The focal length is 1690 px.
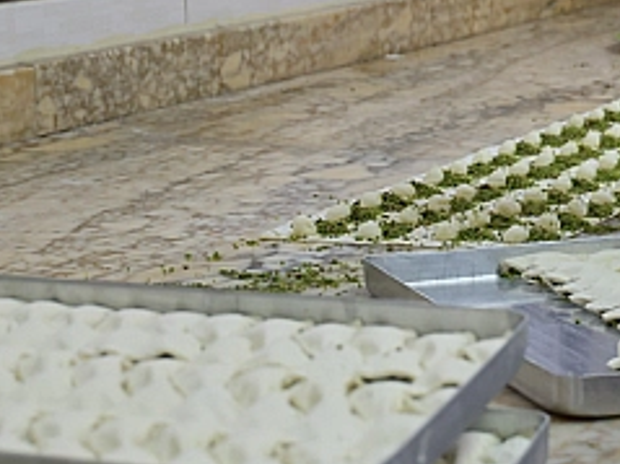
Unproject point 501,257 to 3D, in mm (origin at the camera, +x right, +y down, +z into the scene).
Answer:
(193, 26, 1695)

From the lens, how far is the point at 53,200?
6.91ft

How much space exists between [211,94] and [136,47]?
23 centimetres

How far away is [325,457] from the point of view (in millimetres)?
846

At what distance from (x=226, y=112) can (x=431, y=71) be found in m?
0.60

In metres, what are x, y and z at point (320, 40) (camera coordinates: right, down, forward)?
(0.02, -0.36, 3.16)

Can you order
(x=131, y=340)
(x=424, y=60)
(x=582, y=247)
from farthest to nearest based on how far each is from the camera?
(x=424, y=60) > (x=582, y=247) > (x=131, y=340)

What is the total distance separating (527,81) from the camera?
10.1ft

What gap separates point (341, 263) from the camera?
1.77m

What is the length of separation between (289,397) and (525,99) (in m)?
1.99

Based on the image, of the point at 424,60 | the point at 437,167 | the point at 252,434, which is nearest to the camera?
the point at 252,434

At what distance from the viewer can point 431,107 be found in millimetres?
2805

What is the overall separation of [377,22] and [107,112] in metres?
0.85

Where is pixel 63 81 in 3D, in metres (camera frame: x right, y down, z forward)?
(-0.37, -0.23, 2.55)

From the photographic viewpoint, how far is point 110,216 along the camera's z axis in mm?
2018

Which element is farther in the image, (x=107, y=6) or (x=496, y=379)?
(x=107, y=6)

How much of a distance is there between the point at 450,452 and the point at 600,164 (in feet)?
4.20

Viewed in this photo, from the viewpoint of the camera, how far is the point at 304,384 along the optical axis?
0.97m

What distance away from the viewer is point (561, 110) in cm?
277

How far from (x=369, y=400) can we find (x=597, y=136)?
5.14ft

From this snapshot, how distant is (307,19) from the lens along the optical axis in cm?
311

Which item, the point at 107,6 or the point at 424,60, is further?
the point at 424,60
